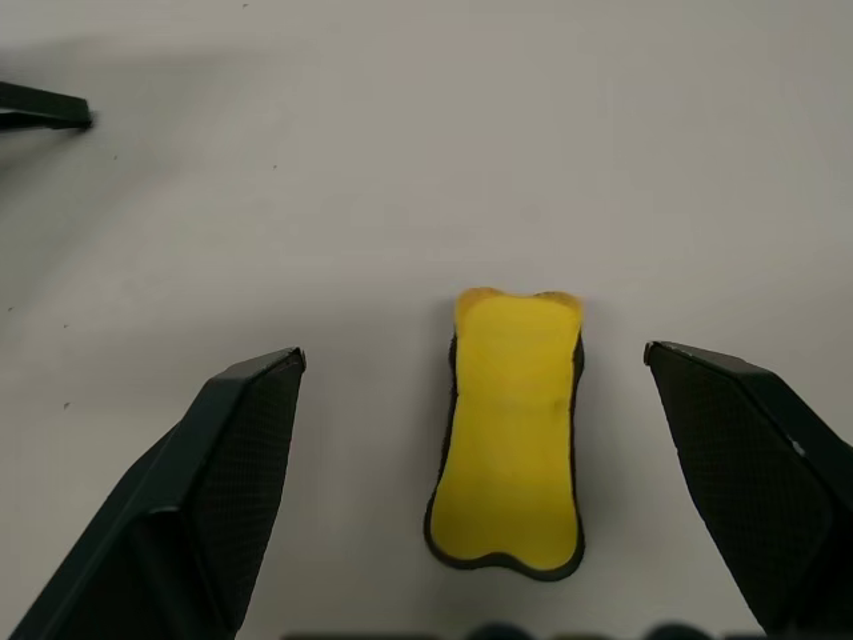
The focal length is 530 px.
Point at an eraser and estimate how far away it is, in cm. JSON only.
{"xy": [513, 431], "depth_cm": 12.9}
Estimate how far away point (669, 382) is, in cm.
9.7
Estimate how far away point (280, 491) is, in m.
0.089
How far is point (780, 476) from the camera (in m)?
0.066
